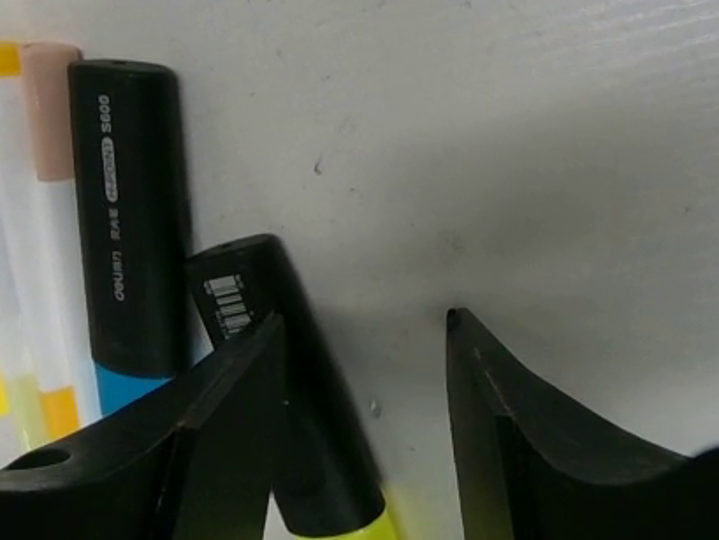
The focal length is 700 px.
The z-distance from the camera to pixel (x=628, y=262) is 13.5 centimetres.
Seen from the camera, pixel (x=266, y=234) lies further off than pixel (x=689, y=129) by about 4.1 centimetres.
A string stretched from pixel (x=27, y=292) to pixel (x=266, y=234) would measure 7.6 centimetres.
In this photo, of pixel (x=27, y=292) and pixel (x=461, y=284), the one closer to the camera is pixel (x=461, y=284).
